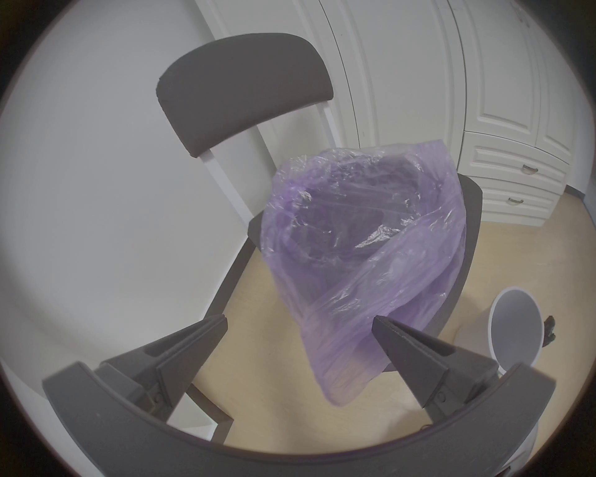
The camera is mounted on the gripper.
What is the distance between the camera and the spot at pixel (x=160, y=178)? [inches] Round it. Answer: 18 inches.
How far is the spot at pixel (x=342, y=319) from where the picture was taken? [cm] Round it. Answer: 11 centimetres.
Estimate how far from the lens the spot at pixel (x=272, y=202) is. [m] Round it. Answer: 0.24 metres.
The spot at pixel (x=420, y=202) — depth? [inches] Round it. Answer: 7 inches.
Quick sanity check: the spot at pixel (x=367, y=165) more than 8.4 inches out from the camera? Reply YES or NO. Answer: YES.
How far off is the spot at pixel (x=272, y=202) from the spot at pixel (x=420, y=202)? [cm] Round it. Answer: 21 centimetres.
